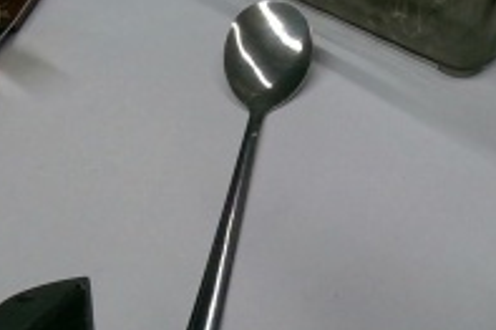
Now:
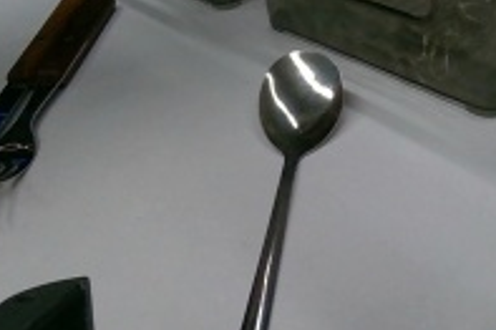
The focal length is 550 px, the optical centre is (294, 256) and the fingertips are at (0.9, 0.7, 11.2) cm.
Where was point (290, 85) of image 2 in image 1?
[258, 36]
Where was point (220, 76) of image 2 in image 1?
[183, 25]
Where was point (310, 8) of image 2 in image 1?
out of view
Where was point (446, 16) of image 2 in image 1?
out of view
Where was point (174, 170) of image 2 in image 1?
[134, 122]
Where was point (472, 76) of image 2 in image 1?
[445, 35]
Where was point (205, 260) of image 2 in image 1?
[164, 216]
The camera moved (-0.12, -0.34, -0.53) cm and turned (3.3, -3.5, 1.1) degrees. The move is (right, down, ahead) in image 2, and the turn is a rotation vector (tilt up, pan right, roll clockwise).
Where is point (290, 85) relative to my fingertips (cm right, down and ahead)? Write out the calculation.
In image 1: (258, 36)
Lens distortion: small
With the camera's turn undone = (258, 36) rotated by (-3.3, 3.5, -1.1) degrees = (288, 73)
Shift in y = 73 - 85 = -12 px
Pixels from centre = 73 - 256 = -183 px
Depth = (focal length × move down - pixels from centre × move ahead) / shift = (550 × (-0.34) - (-183) × (-0.53)) / (-12) = (-187 - 96.99) / (-12) = -283.99 / (-12) = 23.7 cm
Right of the camera = (x - centre x) × depth / focal length = (290 - 294) × 23.7 / 550 = -0.2 cm
Down from the camera = (y - centre y) × depth / focal length = (85 - 256) × 23.7 / 550 = -7.4 cm
Offset = (right, down, depth) - fingertips = (-0.2, -7.4, 23.7) - (0.9, 0.7, 11.2) = (-1.1, -8.1, 12.5) cm
Between the fingers? no
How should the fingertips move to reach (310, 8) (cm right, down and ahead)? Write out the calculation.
In image 1: out of view, so can't triangulate
Depth ≈ 26.9 cm
Right of the camera = (x - centre x) × depth / focal length = (310 - 294) × 26.9 / 550 = 0.8 cm
Down from the camera = (y - centre y) × depth / focal length = (8 - 256) × 26.9 / 550 = -12.1 cm
Offset = (right, down, depth) - fingertips = (0.8, -12.1, 26.9) - (0.9, 0.7, 11.2) = (-0.1, -12.8, 15.7) cm
Between the fingers? no
